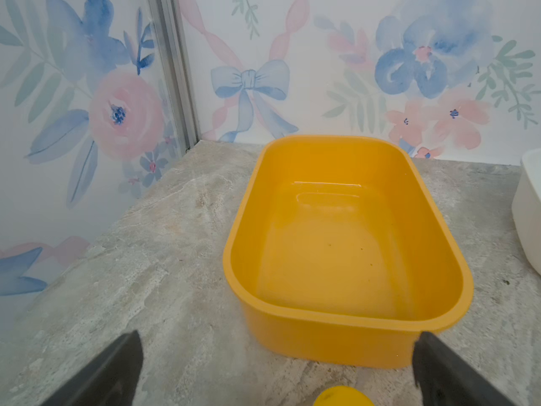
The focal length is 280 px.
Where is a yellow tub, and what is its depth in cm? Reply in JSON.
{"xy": [346, 270], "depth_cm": 26.8}
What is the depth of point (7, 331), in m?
0.232
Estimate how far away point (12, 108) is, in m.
0.275
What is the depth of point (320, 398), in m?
0.159
